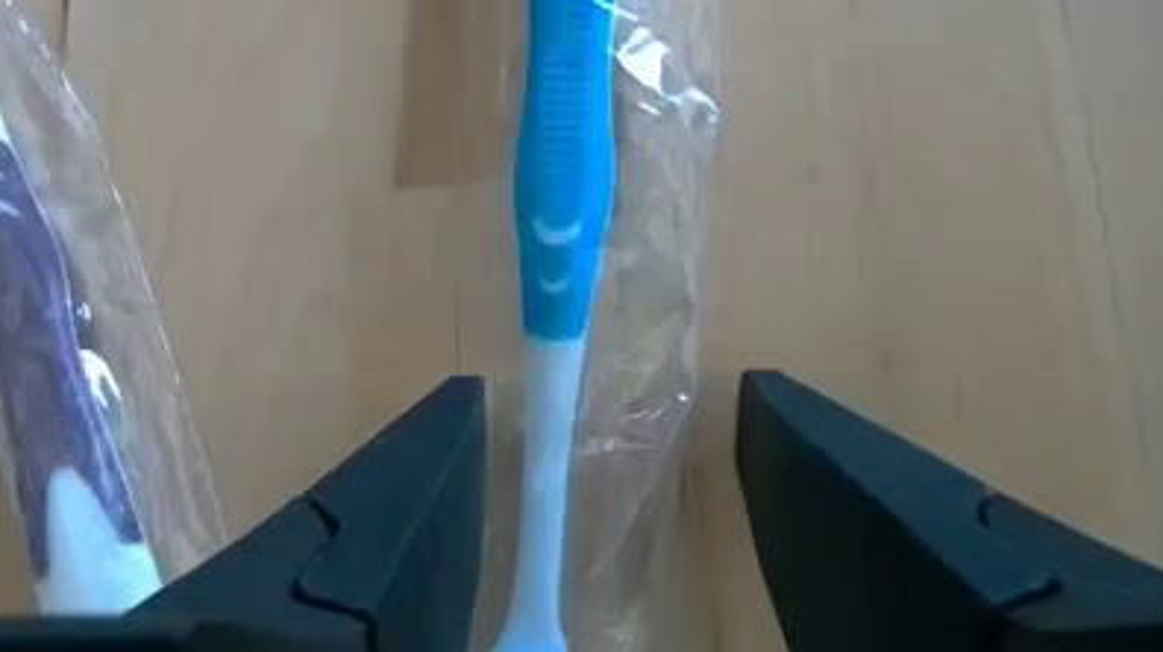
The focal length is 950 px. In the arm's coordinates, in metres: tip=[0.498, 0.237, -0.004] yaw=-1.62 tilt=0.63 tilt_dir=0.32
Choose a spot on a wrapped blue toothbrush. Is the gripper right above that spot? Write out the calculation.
Wrapped blue toothbrush: at (568, 157)
Spot straight below the gripper: (632, 402)
Gap right in the picture ≈ -0.003 m
Gap up in the picture ≈ 0.025 m
Picture right, in the arm's axes = (cos(yaw), sin(yaw)) = (cos(-1.62), sin(-1.62)) = (-0.049, -0.999)
Picture up, in the arm's axes = (-sin(yaw), cos(yaw)) = (0.999, -0.049)
Move = gap right × picture right + gap up × picture up = -0.003 × (-0.049, -0.999) + 0.025 × (0.999, -0.049) = (0.025, 0.002) m
Target = tip + move = (0.498, 0.237) + (0.025, 0.002) = (0.523, 0.239) m
Length of the move = √(0.025² + 0.002²) = 0.025 m
Lined up (within 0.02 m)? 0.025 ≥ 0.02, so no
